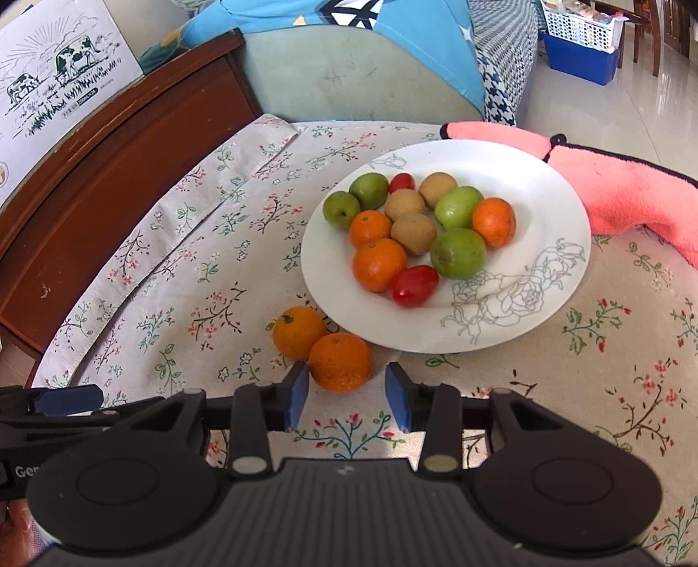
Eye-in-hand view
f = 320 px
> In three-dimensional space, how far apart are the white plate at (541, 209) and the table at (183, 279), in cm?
31 cm
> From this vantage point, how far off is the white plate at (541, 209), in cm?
19 cm
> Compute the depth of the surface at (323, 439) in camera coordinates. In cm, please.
16 cm
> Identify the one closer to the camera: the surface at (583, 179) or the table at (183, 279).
the surface at (583, 179)
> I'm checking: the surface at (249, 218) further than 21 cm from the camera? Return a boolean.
true
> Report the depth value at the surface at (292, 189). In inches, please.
12 in
